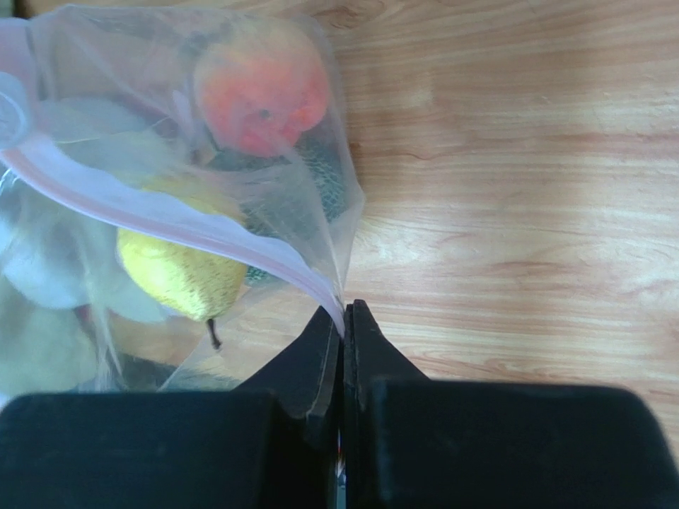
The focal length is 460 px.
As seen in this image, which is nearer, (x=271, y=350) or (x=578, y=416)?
(x=578, y=416)

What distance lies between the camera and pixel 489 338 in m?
0.379

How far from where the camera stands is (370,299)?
0.422 m

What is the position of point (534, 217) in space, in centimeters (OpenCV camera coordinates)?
(14.4, -2.7, 33.5)

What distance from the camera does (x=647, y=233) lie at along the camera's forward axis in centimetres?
30.4

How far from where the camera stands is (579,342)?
0.346 metres

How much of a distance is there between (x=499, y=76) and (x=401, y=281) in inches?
7.11

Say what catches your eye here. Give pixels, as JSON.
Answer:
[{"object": "pink zipper", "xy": [160, 211]}]

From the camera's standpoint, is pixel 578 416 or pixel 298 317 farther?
pixel 298 317

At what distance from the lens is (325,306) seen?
0.436 feet

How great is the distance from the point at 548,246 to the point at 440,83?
5.71 inches

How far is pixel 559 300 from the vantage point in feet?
1.128

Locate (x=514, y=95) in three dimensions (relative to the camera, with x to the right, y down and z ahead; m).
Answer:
(0.123, -0.111, 0.317)

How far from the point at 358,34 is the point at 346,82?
36mm

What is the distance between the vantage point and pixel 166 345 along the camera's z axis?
0.585m

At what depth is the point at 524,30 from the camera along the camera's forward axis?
0.302 meters

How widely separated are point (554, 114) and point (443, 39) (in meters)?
0.096

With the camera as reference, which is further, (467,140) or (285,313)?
(285,313)
